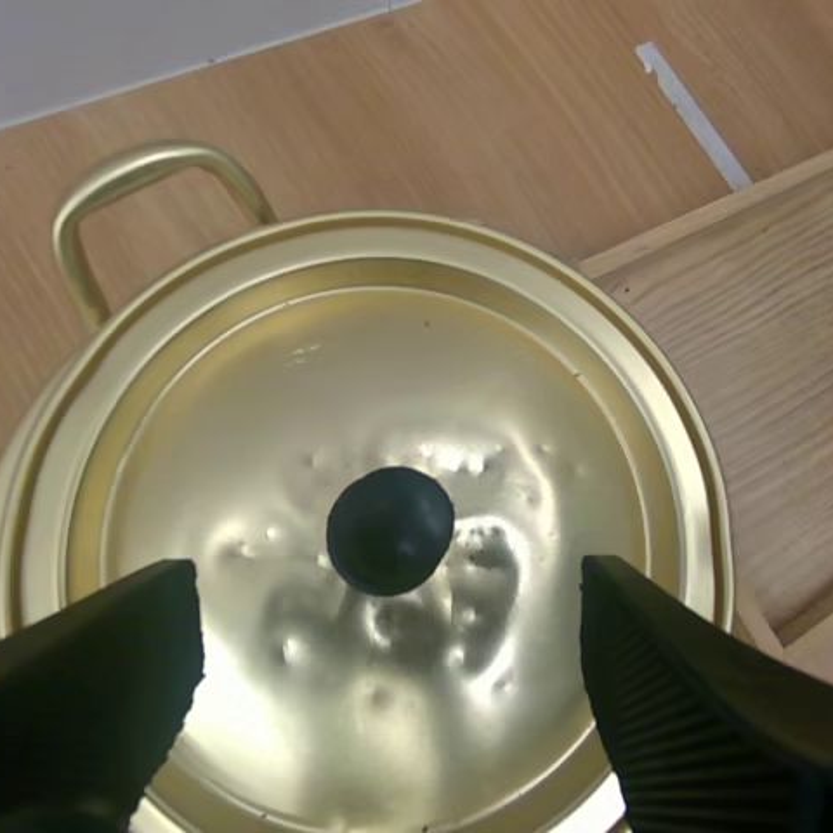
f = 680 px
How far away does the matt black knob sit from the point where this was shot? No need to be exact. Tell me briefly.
About 5 inches.
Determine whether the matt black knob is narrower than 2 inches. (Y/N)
Y
